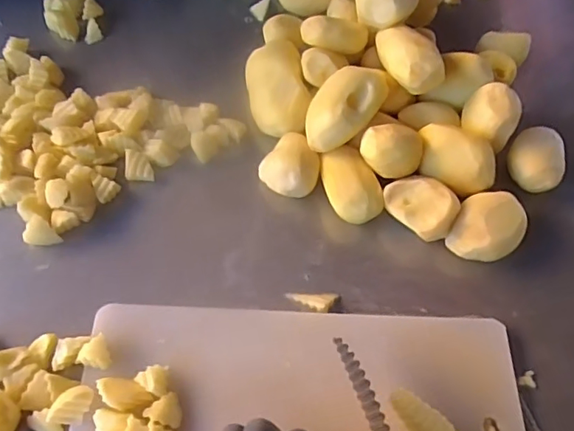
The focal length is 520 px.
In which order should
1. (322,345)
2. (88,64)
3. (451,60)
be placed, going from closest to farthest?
(322,345), (451,60), (88,64)

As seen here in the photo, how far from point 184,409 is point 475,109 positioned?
42.4 centimetres

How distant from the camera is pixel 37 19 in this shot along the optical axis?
0.710 meters

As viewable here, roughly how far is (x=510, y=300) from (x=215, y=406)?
11.93 inches

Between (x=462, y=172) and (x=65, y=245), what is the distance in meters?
0.418

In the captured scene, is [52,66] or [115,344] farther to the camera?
[52,66]

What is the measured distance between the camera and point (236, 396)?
0.436 meters

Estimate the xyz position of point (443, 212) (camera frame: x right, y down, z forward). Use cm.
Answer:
(15.5, -0.3, 51.5)

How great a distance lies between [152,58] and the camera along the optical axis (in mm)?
681

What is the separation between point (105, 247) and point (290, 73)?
27.9 cm

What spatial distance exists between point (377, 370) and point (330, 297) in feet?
0.292

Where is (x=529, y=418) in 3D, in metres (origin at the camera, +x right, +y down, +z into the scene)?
(0.211, 0.177, 0.450)

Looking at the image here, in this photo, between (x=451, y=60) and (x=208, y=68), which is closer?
(x=451, y=60)

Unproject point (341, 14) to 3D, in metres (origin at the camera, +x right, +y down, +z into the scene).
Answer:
(0.070, -0.257, 0.661)

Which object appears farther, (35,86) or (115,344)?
(35,86)

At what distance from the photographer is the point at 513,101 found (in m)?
0.547

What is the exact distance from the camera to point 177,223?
22.90 inches

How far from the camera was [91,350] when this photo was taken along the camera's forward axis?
439 mm

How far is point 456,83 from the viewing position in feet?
1.965

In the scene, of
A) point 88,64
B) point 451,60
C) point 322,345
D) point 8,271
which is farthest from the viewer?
point 88,64

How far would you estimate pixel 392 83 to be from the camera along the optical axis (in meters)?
0.576

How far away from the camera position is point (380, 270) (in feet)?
1.687

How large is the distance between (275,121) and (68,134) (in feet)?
0.736
